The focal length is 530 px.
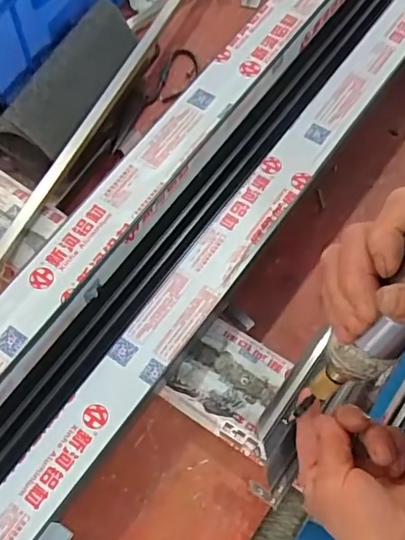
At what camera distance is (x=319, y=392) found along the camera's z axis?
0.383 meters

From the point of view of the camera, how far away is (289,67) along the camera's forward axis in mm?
534

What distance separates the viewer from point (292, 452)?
16.84 inches

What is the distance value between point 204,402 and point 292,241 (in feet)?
0.733

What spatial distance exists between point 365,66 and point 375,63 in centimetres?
1.2

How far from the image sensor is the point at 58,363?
406 mm

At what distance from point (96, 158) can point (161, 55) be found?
182 mm

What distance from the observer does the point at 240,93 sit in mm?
504

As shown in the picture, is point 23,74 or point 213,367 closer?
point 213,367

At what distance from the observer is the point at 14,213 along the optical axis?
53.9 cm

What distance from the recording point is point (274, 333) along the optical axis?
0.537 metres

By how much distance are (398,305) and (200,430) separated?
0.884 ft

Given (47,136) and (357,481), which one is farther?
(47,136)

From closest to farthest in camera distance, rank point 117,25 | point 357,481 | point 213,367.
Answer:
point 357,481 < point 213,367 < point 117,25

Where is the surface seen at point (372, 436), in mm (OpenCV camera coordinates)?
(116, 116, 357)

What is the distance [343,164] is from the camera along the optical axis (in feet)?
2.117

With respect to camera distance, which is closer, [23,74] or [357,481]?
[357,481]

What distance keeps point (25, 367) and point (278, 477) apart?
22.4 centimetres

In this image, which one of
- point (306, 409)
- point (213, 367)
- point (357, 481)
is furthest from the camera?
point (213, 367)

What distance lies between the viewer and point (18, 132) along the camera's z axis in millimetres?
571

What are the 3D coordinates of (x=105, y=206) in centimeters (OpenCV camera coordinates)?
(-8.2, -4.9, 44.6)

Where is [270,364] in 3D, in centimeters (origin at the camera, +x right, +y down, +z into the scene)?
(6.0, 8.9, 47.7)

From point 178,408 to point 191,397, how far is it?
36mm
